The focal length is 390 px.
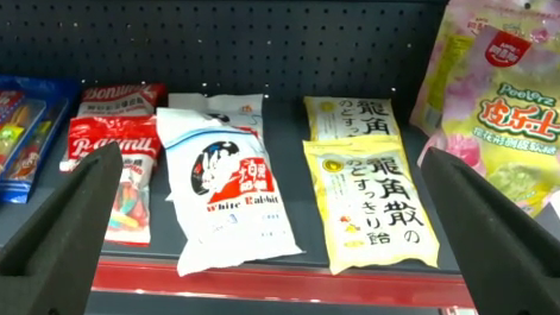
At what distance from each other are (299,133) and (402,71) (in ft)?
0.54

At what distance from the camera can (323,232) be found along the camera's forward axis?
0.43m

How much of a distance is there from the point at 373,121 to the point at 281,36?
0.17 meters

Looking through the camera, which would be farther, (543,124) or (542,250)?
(543,124)

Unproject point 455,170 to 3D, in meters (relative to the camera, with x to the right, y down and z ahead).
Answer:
(0.051, 0.004, 0.118)

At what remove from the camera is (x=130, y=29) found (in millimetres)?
491

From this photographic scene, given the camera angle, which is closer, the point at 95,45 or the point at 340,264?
the point at 340,264

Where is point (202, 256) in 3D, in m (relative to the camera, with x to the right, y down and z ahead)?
(-0.076, 0.098, 0.373)

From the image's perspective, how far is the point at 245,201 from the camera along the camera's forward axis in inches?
15.65

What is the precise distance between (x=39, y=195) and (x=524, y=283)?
1.576ft

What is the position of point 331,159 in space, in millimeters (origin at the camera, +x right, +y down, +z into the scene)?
(61, 4, 481)

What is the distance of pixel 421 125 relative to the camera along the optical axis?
1.806 ft

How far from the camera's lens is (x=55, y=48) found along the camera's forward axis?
1.658ft

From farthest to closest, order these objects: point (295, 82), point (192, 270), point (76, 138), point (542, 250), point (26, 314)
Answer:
point (295, 82) → point (76, 138) → point (192, 270) → point (542, 250) → point (26, 314)

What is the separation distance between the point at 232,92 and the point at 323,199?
22.2 cm

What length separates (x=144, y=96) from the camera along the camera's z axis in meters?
0.53

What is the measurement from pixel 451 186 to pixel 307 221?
1.069 feet

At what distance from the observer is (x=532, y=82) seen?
0.40 m

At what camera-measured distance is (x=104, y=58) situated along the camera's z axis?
20.48 inches

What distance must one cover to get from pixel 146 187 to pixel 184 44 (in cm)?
19.9

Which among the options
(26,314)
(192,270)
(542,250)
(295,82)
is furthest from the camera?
(295,82)

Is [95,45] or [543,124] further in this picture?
[95,45]

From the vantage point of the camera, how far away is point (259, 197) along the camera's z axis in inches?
15.90
